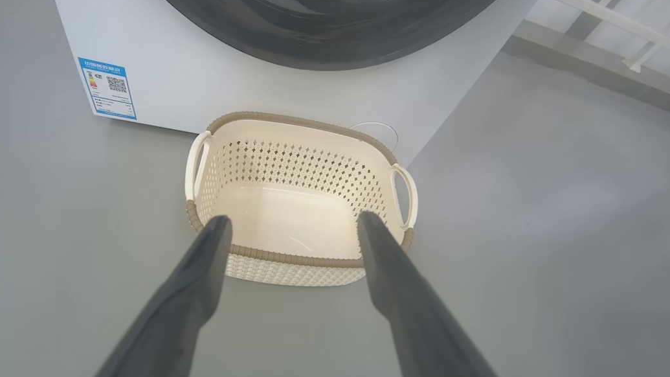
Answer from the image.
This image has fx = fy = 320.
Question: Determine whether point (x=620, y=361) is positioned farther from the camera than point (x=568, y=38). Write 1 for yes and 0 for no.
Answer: 0

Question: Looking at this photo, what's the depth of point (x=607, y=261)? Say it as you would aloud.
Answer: six hundred eighty millimetres

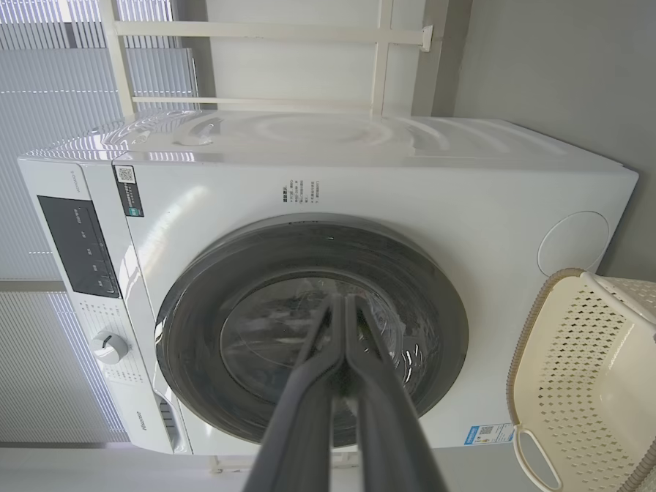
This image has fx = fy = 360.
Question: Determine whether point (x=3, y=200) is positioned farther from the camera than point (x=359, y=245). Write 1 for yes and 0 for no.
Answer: 1

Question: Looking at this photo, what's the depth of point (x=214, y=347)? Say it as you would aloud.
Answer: five hundred thirty-one millimetres

